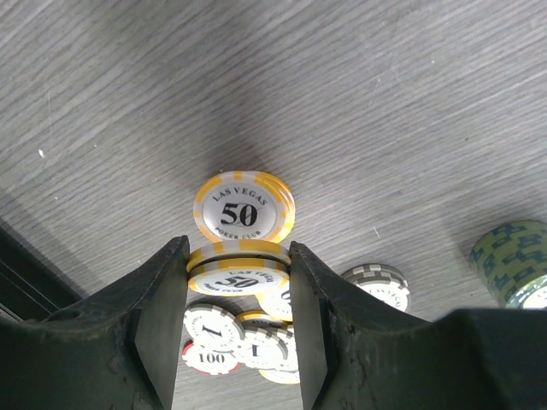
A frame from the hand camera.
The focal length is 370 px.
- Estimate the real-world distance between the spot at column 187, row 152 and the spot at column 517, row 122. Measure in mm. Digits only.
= 135
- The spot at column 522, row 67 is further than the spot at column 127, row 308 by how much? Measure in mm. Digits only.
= 66
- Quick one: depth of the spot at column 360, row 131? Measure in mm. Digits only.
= 155
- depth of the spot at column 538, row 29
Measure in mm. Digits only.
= 134
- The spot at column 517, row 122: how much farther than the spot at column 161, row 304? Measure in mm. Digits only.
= 58
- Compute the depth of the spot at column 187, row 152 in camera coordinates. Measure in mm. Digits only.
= 159
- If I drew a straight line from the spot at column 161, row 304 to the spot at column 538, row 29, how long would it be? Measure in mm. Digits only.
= 154
